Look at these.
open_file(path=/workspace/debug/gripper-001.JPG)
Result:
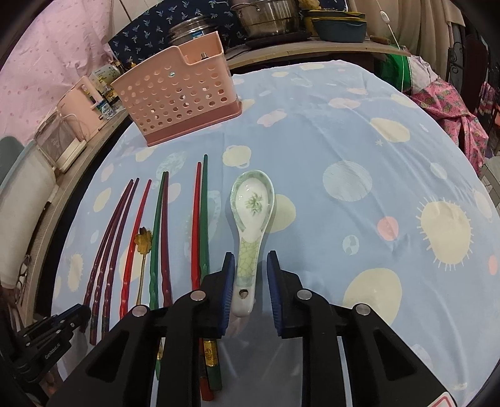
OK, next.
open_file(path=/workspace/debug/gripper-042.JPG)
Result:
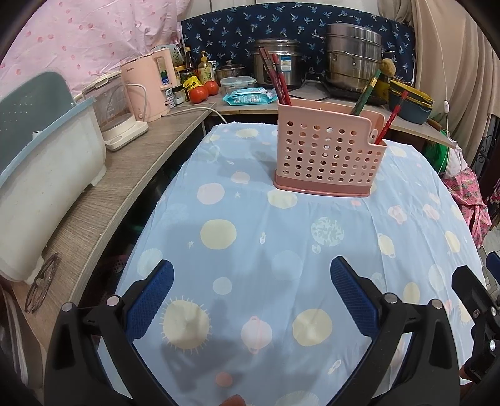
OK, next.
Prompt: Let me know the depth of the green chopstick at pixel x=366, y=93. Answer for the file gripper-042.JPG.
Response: 23.3 cm.

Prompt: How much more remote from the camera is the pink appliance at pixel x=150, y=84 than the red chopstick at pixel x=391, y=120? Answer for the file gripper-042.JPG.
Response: 23.5 cm.

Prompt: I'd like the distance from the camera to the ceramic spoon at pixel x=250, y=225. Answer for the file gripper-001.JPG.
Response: 14.8 cm.

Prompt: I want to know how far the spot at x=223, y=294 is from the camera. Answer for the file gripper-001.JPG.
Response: 8.1 cm.

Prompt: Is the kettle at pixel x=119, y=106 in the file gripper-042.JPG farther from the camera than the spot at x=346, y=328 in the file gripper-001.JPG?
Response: Yes.

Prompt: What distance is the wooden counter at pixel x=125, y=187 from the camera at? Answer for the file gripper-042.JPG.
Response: 30.3 cm.

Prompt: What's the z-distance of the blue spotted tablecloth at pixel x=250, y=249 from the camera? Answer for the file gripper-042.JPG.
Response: 25.3 cm.

